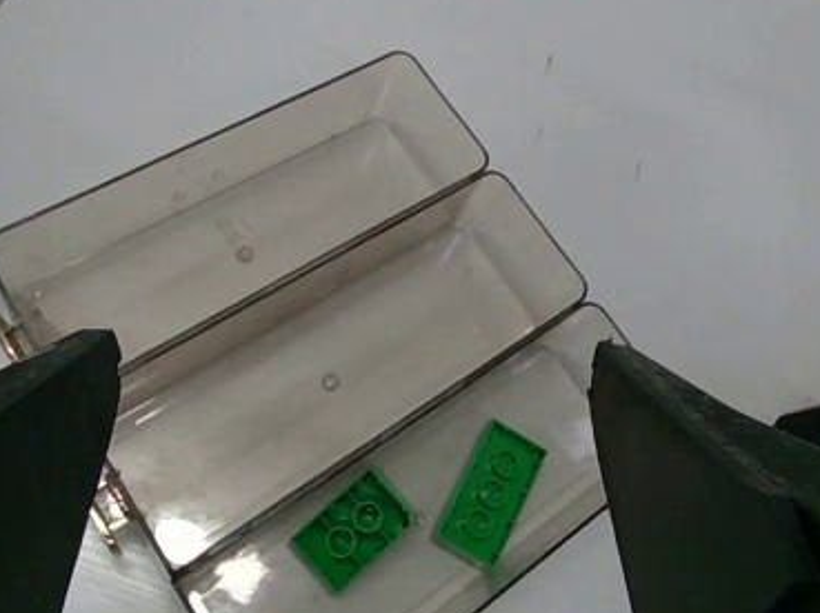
the green lego at pixel (352, 531) grasp width: 0.031 m
physical length of the green brick at pixel (505, 465): 0.064 m
the green lego at pixel (352, 531) longest visible dimension: 0.050 m
the green brick at pixel (505, 465) measured width: 0.033 m
distance camera to the green brick at pixel (505, 465): 0.420 m
